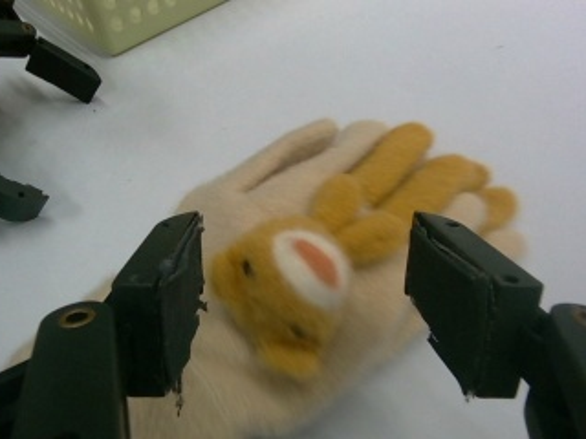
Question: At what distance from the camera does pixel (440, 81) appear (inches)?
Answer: Pixel (440, 81) sits about 10.3 in away.

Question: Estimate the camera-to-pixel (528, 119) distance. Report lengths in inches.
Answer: About 9.4 in from the camera.

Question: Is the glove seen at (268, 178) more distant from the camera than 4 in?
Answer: yes

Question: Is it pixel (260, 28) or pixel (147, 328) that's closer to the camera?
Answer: Pixel (147, 328) is closer.

